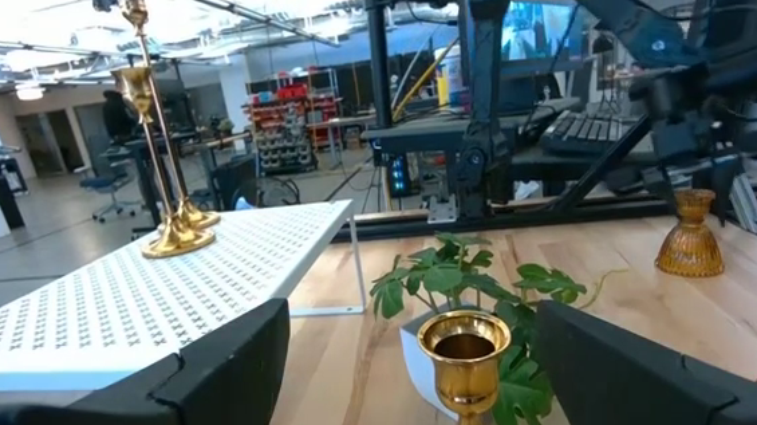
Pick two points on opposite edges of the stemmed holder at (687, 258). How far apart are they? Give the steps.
True size ≈ 10.6 cm
Edges: (690, 189), (690, 276)
Size in the image = 276 - 189 = 87 px
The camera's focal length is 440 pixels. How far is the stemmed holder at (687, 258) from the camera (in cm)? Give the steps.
Depth = focal length · true size / size in the image = 440 · 10.6 / 87 = 53.6 cm
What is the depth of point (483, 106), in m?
0.678
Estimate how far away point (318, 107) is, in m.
4.151
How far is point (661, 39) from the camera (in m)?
0.529
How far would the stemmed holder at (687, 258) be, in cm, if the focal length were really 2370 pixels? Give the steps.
Depth = focal length · true size / size in the image = 2370 · 10.6 / 87 = 288.8 cm
